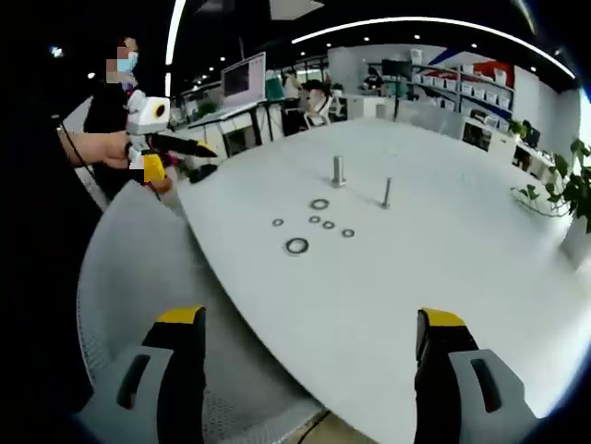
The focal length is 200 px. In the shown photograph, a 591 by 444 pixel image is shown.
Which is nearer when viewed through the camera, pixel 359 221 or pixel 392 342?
pixel 392 342

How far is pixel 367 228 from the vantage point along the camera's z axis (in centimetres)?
27.6

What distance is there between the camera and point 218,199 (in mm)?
375

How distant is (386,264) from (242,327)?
0.614 ft

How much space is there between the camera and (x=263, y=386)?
12.9cm

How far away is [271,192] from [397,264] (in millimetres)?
255

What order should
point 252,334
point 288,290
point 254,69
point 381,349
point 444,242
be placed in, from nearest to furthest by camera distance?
point 381,349
point 252,334
point 288,290
point 444,242
point 254,69

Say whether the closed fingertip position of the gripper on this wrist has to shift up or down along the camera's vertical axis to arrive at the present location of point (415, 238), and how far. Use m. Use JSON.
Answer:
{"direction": "up", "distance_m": 0.044}

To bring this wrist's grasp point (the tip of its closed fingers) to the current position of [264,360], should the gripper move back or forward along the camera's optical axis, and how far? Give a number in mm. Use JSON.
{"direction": "forward", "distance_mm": 30}

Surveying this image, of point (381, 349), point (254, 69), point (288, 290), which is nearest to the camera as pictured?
point (381, 349)

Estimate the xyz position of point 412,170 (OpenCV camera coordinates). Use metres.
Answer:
(0.260, -0.130, 0.398)

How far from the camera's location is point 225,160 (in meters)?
0.533

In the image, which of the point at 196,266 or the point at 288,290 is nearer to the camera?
the point at 288,290

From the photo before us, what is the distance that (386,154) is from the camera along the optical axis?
47.3cm

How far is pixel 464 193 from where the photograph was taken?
1.057ft

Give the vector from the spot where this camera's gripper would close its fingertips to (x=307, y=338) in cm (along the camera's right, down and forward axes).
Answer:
(0.2, 5.0, 4.8)

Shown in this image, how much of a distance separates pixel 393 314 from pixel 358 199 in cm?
20.5

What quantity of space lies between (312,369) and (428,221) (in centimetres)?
27.4

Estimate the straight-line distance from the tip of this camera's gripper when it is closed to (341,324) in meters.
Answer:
0.076

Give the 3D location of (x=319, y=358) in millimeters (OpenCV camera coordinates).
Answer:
(16, 126, 156)

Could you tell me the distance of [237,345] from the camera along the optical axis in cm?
16.4

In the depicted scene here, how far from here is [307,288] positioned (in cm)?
21.7

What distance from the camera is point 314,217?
0.303 metres

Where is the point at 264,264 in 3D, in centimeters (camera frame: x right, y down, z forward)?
(-4.8, 4.9, 24.7)

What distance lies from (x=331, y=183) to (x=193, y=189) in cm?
33.0

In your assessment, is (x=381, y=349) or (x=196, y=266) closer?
(x=381, y=349)

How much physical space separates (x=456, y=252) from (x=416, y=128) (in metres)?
0.746
